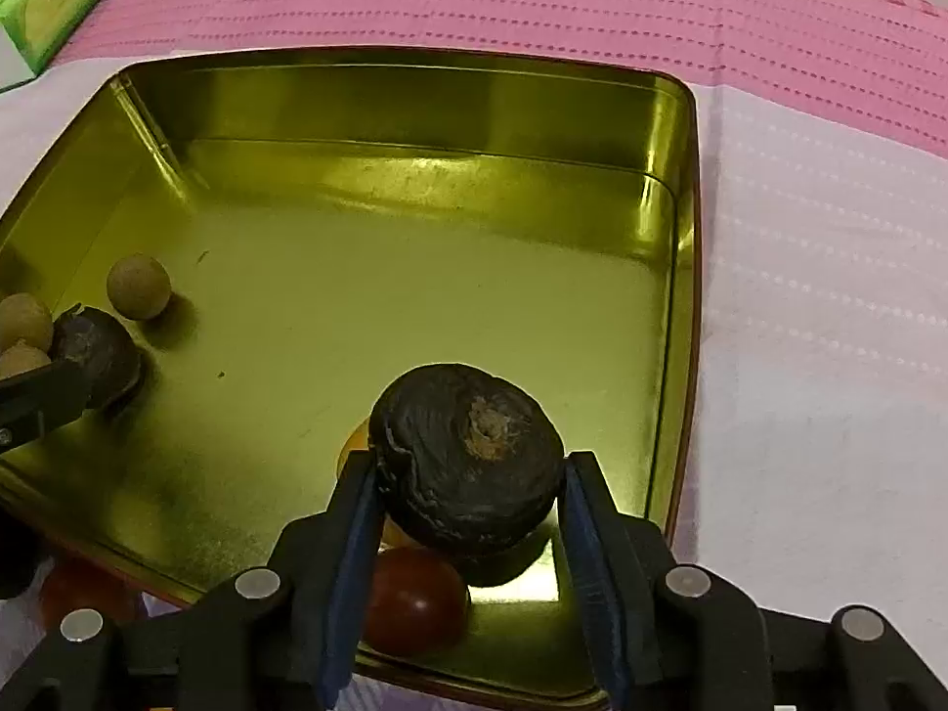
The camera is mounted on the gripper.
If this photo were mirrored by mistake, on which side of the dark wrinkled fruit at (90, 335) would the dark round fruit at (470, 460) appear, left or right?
left
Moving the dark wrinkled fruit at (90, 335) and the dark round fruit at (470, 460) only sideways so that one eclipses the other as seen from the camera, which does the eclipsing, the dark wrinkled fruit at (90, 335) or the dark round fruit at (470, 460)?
the dark round fruit
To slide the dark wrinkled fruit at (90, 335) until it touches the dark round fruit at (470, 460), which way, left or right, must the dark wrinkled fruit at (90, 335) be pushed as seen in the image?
right
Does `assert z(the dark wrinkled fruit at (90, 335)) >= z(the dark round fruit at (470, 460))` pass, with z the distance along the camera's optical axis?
yes
